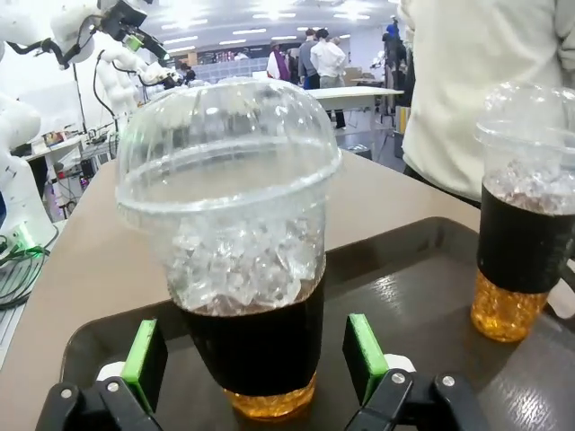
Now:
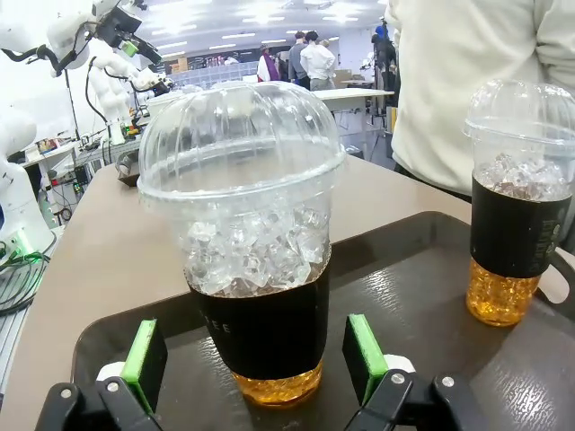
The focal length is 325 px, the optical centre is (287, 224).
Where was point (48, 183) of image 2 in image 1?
[55, 176]
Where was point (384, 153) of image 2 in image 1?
[393, 152]
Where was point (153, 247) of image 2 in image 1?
[151, 246]
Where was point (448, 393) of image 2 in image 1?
on the gripper
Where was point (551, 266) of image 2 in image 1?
[561, 280]
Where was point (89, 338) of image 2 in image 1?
[78, 343]
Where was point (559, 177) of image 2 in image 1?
[573, 188]
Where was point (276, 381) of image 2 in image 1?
[265, 397]
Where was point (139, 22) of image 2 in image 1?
[144, 16]
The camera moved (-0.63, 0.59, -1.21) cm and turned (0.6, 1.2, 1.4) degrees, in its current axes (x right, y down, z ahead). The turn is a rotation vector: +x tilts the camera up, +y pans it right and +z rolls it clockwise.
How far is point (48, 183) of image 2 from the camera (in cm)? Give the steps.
In image 1: (55, 176)
Lens distortion: too large to triangulate
Depth: about 198.0 cm
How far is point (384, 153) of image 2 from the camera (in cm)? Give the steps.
In image 1: (393, 152)
Lens distortion: too large to triangulate
Depth: about 390.2 cm
